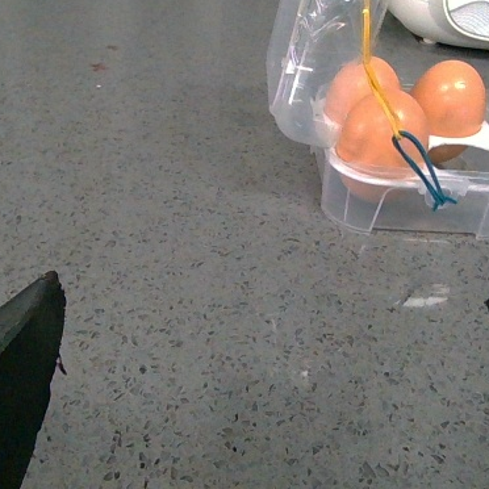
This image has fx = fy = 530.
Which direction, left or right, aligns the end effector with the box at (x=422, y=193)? right
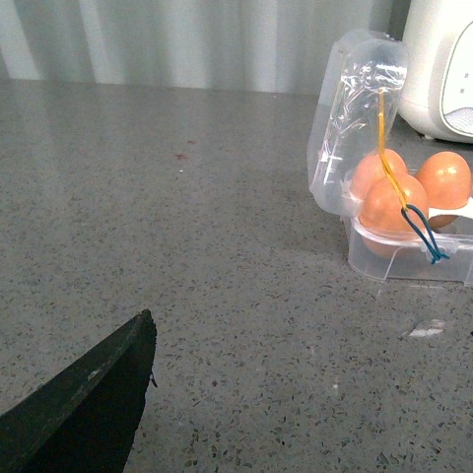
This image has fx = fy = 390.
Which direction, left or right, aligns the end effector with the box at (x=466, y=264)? right
